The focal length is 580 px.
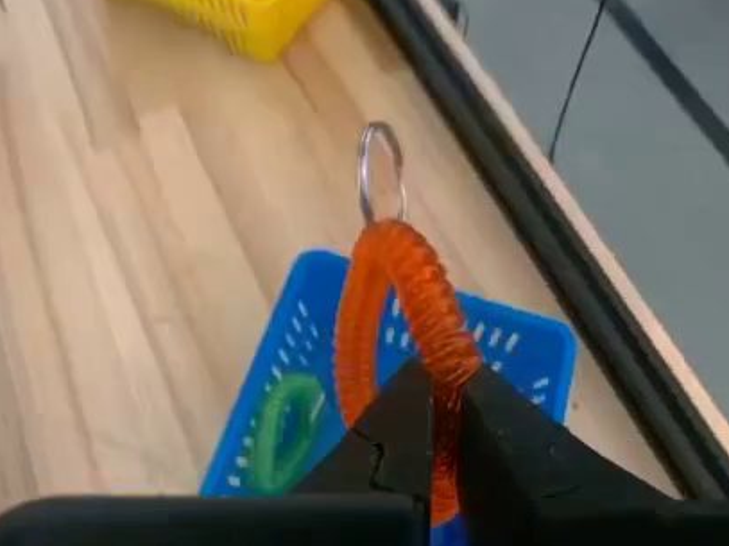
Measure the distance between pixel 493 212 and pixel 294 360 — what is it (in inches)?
5.50

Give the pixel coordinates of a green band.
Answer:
[287, 425]

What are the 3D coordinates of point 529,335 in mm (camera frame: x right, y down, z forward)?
(65, 25, 224)

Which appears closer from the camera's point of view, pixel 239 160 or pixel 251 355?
pixel 251 355

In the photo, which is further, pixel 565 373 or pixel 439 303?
pixel 565 373

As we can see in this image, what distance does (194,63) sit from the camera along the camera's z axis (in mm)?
342

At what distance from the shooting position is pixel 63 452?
252mm

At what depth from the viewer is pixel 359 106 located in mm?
333

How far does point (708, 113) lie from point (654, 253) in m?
0.445

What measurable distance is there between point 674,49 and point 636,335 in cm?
151.4

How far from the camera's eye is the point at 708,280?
3.943 feet

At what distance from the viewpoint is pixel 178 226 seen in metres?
0.299

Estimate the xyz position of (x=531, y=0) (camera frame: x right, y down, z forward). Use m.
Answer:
(0.444, -0.723, 1.525)

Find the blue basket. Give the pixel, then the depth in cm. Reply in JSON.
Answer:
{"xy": [531, 358], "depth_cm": 23.2}

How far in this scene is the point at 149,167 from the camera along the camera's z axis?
1.025 ft

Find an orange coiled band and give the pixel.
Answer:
(398, 314)

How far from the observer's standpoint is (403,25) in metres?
0.340

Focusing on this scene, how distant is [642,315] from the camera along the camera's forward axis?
26.8 cm

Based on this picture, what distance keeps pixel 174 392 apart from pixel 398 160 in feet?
0.529

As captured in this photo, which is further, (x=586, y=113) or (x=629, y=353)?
(x=586, y=113)
